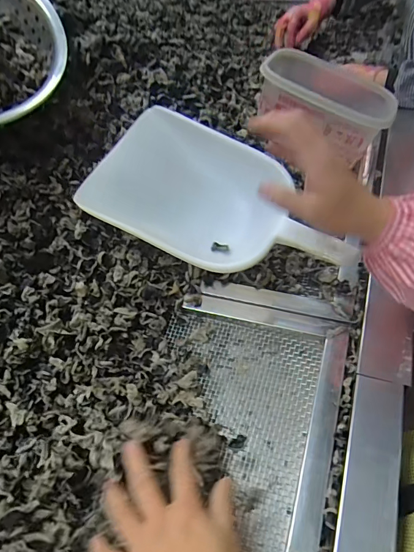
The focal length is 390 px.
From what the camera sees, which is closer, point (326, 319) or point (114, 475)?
point (114, 475)

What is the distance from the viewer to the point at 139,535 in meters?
0.29

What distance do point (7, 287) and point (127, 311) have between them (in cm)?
13.4

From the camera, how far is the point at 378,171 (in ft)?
2.06

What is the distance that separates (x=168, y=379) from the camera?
0.45 metres

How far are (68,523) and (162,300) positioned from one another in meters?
0.25

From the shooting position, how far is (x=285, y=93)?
0.58 metres

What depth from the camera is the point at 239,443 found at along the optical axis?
15.29 inches

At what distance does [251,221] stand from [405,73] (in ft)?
1.54

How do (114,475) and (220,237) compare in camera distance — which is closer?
(114,475)

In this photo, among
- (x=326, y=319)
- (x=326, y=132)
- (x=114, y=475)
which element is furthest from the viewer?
(x=326, y=132)

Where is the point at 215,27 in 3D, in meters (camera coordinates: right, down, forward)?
(0.024, -0.653, 1.085)

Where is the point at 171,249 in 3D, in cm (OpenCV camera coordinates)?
(-3.9, -2.9, 45.2)

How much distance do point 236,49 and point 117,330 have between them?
0.91 m

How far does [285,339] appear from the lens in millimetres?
459

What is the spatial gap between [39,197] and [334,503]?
18.15 inches

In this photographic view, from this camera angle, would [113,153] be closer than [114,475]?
No

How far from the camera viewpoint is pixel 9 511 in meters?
0.32

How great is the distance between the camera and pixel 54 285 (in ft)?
1.55

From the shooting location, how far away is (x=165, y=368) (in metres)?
0.45

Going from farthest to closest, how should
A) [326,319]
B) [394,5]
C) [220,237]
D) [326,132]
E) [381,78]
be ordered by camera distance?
[394,5] > [381,78] > [326,132] > [220,237] > [326,319]

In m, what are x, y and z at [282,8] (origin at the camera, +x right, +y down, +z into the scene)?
(0.234, -0.814, 1.250)

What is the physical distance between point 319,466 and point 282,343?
0.481ft
